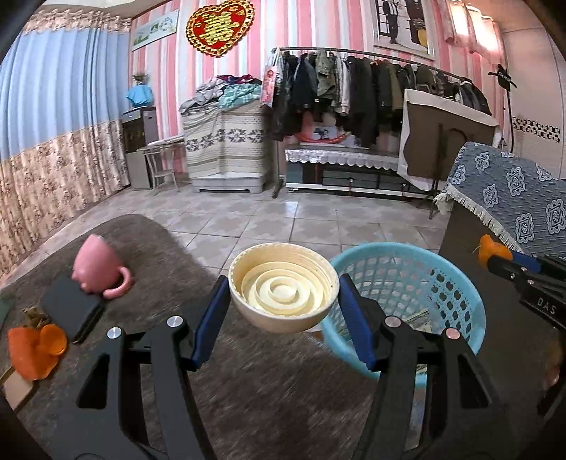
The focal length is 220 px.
The camera's distance to the cream ridged bowl @ 283,287 comes out to 0.114 m.
Between point 396,294 and point 314,52, the one lying at greater depth is point 314,52.
As for point 132,249 and point 312,138, the farther away is point 312,138.
Point 379,251 lies at roughly 0.344 m from the camera.
The camera sees point 366,201 at a depth of 1.844 m.
The z-distance from the camera to point 363,67 is 1.358 m.
